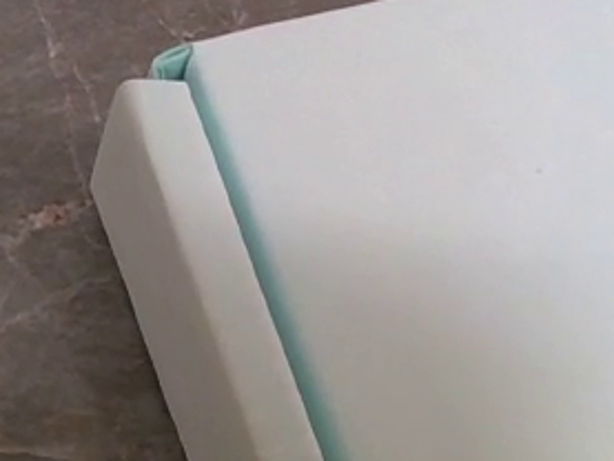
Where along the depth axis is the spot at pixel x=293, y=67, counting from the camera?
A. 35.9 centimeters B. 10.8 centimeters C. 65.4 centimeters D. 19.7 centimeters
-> B
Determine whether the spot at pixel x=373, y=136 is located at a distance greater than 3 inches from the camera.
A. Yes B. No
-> A
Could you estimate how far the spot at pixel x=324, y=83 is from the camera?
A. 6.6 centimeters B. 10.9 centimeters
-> B
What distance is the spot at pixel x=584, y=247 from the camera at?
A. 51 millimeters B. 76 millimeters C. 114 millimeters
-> C
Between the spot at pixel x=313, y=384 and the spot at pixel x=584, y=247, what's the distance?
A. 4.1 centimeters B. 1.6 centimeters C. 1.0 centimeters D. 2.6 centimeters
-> A
